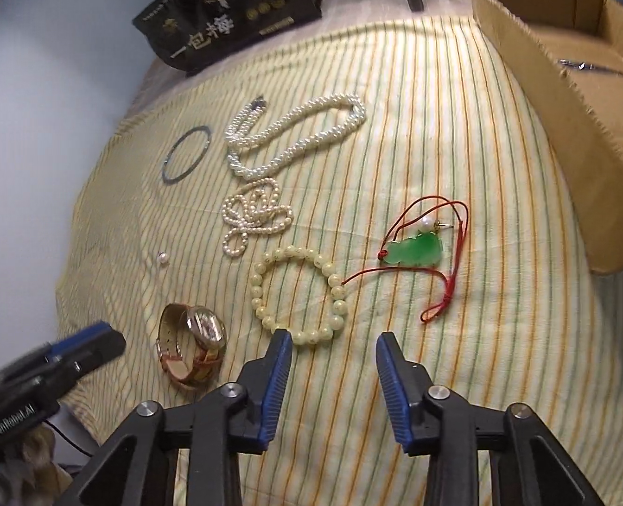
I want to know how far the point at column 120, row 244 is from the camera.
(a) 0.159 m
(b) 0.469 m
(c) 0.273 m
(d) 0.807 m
c
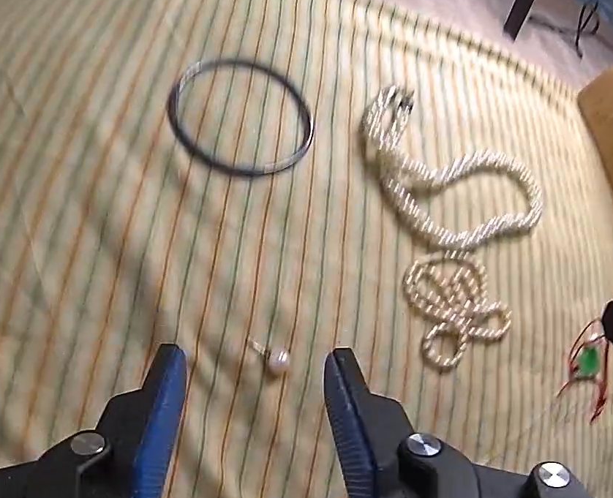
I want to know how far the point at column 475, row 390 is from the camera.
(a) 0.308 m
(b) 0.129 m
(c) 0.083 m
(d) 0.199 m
d
